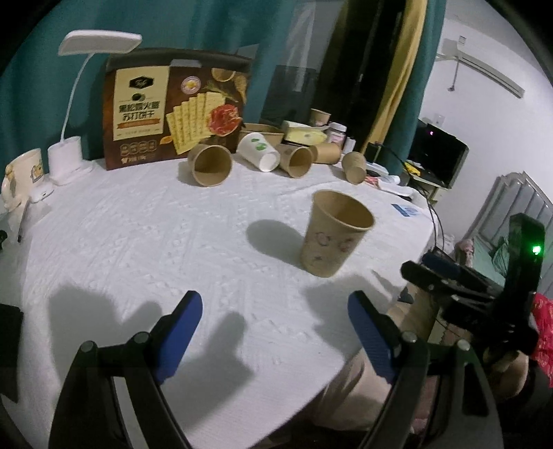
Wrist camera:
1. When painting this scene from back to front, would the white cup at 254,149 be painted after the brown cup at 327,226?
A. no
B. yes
A
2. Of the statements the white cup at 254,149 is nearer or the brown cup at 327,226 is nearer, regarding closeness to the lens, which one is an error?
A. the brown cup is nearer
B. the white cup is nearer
B
